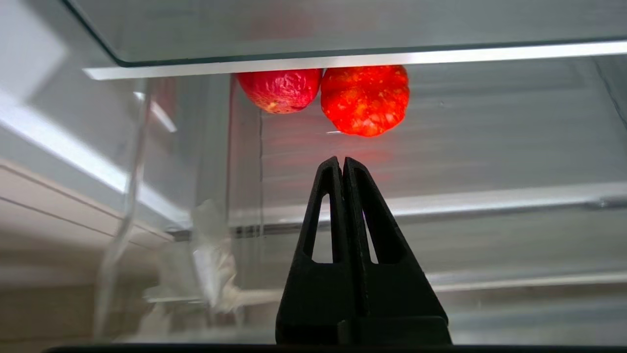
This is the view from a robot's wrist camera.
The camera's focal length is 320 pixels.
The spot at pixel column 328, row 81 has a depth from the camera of 0.284 metres.
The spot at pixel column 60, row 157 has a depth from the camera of 0.180 metres.
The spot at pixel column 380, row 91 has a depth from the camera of 0.275 metres.
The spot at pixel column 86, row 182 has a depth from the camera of 0.210 metres.
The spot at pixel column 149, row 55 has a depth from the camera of 0.154 metres.
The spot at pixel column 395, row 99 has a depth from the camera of 0.280 metres.
